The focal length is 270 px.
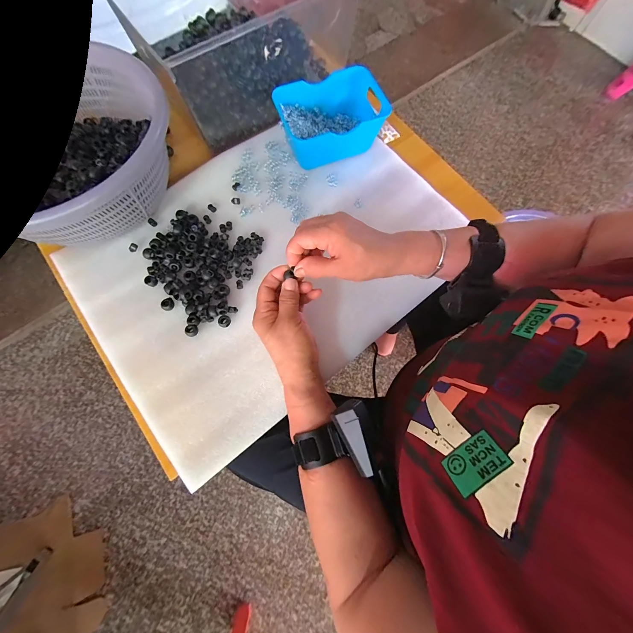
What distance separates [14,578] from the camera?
2.154ft

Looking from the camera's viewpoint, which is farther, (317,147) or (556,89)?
(556,89)

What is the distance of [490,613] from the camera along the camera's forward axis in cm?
12.6

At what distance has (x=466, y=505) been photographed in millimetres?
155

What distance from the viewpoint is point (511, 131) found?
1.12 metres

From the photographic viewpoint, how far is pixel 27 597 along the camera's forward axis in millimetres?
654

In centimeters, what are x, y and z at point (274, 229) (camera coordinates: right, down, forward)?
(-6.3, -12.8, 39.4)

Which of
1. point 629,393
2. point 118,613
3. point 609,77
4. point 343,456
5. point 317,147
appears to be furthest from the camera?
point 609,77

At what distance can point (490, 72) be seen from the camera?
4.034 ft

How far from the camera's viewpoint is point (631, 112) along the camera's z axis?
114.4cm

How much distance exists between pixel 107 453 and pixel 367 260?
0.94 m

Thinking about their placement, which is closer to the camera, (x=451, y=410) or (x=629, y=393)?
(x=629, y=393)

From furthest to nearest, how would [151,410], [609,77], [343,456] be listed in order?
1. [609,77]
2. [151,410]
3. [343,456]

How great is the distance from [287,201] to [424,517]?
0.40 metres

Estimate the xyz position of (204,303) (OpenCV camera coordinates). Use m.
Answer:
(-0.150, -0.017, 0.358)

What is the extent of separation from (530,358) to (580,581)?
4.28 inches

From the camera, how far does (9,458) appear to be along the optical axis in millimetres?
767

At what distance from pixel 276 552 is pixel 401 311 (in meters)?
0.75

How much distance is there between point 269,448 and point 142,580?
721 mm

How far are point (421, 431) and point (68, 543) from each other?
1.03 meters

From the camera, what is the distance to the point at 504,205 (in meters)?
1.02

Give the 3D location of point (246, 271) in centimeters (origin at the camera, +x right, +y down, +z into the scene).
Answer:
(-9.7, -6.3, 37.3)

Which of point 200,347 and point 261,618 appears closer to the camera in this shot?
point 200,347
